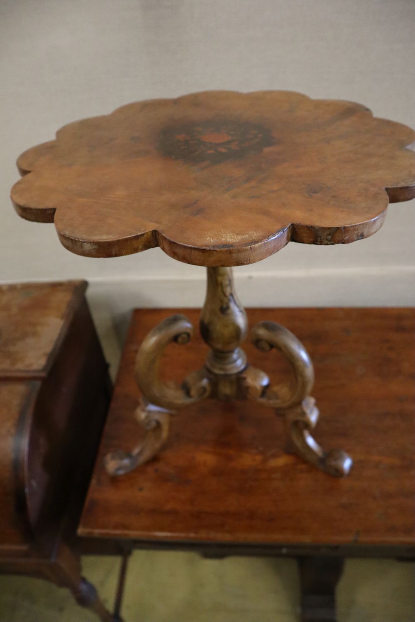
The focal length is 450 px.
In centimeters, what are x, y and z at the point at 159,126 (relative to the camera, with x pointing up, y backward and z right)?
(29, -71, -8)

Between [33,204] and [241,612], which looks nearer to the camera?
[33,204]

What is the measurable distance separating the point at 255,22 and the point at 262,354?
692mm

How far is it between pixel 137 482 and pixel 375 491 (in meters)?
0.44

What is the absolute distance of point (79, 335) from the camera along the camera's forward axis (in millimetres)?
1070

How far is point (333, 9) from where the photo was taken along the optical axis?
81cm

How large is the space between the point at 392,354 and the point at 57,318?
0.78 m

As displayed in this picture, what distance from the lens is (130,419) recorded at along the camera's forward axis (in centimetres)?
98

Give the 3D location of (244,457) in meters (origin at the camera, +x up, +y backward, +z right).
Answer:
(-0.29, -0.88, 0.07)

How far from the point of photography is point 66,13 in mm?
835

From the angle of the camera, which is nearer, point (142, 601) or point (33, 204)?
point (33, 204)

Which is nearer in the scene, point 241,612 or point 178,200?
point 178,200

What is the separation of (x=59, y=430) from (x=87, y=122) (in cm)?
61

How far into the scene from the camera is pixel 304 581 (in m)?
1.03

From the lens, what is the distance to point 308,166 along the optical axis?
573 mm

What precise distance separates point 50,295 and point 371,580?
1061mm

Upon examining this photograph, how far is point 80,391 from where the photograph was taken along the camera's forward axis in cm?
107

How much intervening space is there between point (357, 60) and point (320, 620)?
3.93 ft

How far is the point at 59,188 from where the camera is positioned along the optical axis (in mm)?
579

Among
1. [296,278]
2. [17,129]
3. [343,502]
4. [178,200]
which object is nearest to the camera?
[178,200]

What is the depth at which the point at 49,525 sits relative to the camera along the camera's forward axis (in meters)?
0.87

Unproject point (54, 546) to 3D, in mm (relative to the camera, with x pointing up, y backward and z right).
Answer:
(-464, -880, -301)

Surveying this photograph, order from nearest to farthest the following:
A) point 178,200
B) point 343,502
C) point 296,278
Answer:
point 178,200
point 343,502
point 296,278
